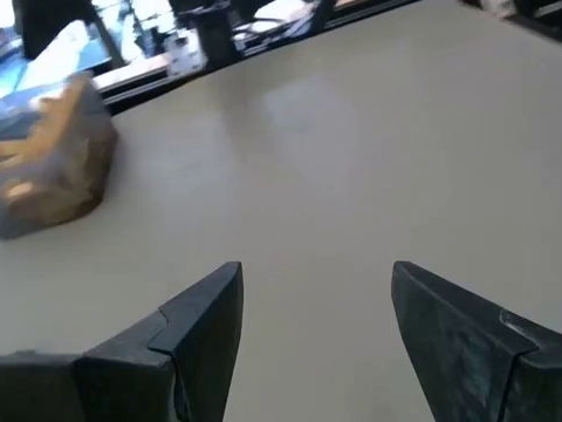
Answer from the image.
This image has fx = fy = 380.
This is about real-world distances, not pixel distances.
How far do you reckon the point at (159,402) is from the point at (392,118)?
Around 39.3 centimeters.
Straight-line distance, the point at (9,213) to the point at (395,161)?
Around 38.4 centimeters.
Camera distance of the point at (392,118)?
Around 40.0 centimeters.
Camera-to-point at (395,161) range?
Around 35.4 centimeters.
